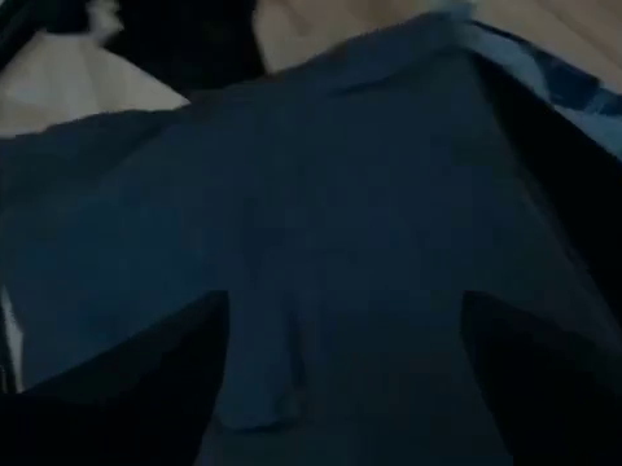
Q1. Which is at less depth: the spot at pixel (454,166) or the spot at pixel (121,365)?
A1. the spot at pixel (121,365)

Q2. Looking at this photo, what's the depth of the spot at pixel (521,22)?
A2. 26.8 centimeters

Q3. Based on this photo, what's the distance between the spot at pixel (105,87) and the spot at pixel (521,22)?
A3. 41.9 centimeters

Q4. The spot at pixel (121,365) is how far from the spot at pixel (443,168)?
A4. 19.7 centimeters

